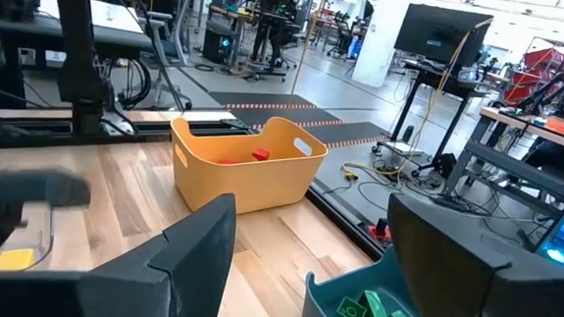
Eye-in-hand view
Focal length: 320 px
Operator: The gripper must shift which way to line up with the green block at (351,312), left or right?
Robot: Right
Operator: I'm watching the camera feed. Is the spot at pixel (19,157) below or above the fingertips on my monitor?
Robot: Above
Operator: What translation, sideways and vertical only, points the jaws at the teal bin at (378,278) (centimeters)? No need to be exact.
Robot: 13 cm to the right, then 28 cm down
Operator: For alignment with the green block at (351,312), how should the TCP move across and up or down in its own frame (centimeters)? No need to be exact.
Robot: 8 cm to the right, then 28 cm down
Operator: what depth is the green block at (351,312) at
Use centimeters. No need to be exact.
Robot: 40 cm
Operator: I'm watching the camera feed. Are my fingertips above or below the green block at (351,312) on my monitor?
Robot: Above
